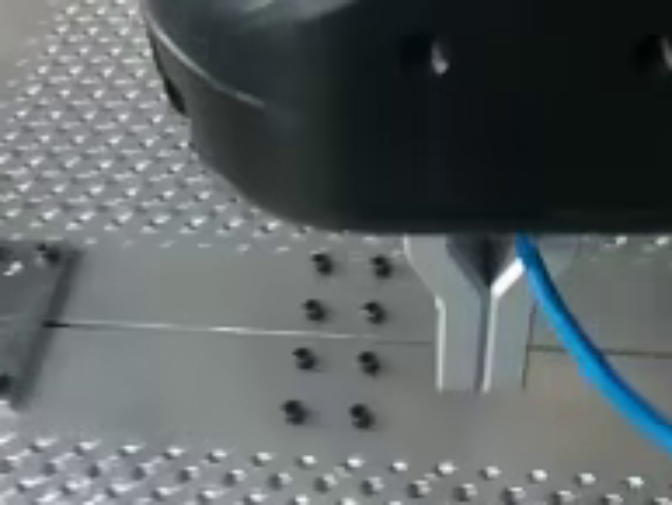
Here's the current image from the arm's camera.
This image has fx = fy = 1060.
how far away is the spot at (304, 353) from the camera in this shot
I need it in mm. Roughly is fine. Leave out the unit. 493
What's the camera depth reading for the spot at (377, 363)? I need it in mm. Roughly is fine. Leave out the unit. 486
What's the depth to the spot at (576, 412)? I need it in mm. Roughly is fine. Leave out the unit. 459
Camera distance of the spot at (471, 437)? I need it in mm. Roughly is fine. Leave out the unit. 456
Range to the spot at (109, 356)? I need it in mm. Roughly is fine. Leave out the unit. 507
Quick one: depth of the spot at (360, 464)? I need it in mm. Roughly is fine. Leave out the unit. 455
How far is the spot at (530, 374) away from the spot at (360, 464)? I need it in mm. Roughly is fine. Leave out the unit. 89
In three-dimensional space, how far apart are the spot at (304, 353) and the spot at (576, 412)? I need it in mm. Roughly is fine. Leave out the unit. 128
